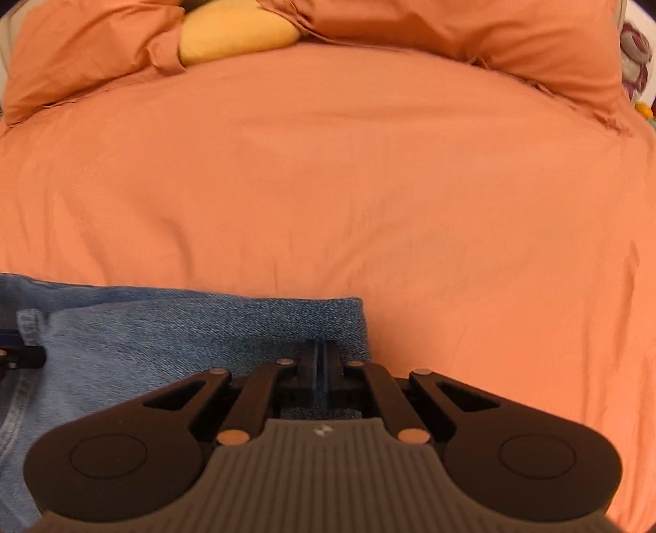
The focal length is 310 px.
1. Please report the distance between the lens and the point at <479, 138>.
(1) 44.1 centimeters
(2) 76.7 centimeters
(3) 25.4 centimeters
3
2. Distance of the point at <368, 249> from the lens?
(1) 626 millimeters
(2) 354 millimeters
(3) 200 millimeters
3
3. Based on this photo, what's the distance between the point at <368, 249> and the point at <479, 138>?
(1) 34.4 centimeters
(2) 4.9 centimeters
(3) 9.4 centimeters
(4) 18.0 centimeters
4
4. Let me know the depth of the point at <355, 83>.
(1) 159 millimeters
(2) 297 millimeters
2
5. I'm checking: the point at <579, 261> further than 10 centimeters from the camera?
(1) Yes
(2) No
1
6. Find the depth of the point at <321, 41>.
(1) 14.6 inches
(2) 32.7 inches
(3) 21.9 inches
1
